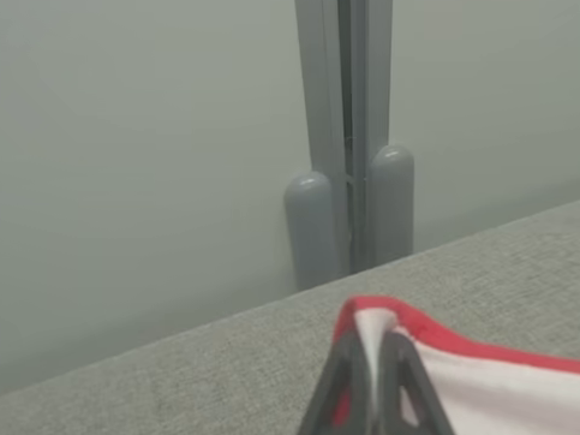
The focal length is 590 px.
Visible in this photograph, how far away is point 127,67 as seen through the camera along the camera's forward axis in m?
0.372

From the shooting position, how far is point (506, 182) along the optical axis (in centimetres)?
52.6

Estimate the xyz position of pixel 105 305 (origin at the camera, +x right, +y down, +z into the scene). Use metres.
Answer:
(-0.132, 0.066, 0.449)

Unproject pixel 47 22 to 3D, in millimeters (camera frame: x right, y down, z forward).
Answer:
(-124, -100, 346)

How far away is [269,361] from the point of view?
0.503ft

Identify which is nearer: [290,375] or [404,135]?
[290,375]

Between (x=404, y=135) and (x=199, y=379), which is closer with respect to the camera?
(x=199, y=379)

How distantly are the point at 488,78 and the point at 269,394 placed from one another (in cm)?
39.1

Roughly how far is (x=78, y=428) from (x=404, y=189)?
1.267 feet

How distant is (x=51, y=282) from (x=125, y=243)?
56mm

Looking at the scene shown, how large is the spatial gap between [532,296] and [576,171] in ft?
1.442

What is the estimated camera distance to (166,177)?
1.369 ft

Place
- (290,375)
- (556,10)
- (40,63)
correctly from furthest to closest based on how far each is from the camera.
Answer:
(556,10) → (40,63) → (290,375)

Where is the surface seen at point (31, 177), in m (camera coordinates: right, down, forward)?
(-0.151, -0.022, 0.385)

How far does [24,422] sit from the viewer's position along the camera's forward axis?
5.77 inches

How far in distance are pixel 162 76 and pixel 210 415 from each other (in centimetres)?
28.0

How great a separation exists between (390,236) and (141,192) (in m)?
0.202

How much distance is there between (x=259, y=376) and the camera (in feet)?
0.488

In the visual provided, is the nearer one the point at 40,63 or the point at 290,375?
the point at 290,375

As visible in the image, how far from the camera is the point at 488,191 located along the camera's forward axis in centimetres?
52.7

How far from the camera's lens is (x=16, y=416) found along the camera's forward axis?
14.9cm

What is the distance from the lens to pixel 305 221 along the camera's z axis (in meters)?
0.463

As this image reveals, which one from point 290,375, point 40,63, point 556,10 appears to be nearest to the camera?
point 290,375
